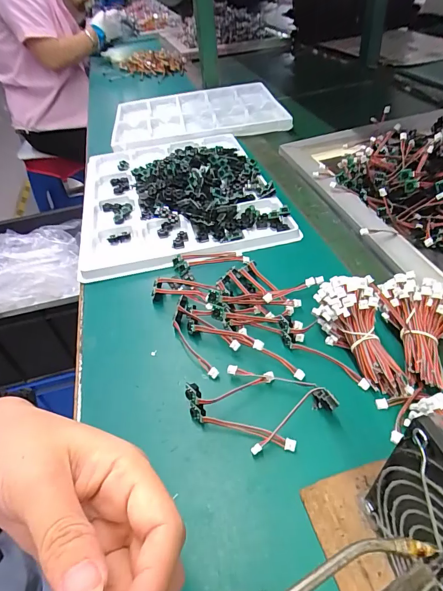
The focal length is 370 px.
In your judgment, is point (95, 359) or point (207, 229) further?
point (207, 229)

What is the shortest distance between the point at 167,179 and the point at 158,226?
10.5 centimetres

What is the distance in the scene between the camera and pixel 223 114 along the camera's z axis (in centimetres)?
84.4

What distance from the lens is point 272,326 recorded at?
36.1 centimetres

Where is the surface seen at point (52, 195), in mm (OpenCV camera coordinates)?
(-823, -486, 1783)

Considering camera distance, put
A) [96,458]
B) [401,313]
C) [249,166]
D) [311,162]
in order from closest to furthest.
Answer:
[96,458] → [401,313] → [249,166] → [311,162]

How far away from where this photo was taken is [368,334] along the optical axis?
314mm

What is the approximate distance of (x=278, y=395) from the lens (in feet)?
1.04

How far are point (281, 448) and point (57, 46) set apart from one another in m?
1.43

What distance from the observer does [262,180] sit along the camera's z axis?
573mm

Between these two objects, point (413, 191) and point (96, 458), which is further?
point (413, 191)

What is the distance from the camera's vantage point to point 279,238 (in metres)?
0.47

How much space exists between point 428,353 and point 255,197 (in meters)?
0.33

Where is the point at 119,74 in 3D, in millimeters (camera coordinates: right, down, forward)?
(-338, -731, 1208)

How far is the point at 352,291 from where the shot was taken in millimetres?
324

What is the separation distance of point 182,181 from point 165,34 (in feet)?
4.81

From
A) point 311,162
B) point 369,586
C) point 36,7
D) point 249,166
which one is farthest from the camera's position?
point 36,7

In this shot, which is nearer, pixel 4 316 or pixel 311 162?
pixel 311 162

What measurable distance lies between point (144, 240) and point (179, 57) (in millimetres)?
986

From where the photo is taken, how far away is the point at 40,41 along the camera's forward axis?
1203 mm

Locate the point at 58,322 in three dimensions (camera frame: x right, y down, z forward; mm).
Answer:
(-342, 56, 767)

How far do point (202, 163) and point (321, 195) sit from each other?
0.637ft

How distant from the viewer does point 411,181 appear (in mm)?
478
